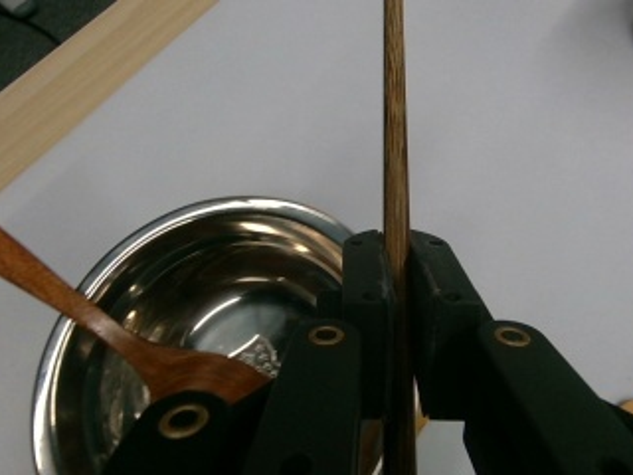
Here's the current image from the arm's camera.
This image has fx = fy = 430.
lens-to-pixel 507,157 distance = 23.2 centimeters
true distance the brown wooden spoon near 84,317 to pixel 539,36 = 29.3 centimeters
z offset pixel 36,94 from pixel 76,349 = 14.6 centimeters
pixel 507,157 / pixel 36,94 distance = 31.7 centimeters
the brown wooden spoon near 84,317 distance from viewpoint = 16.6 centimeters
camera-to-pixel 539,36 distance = 26.1 centimeters
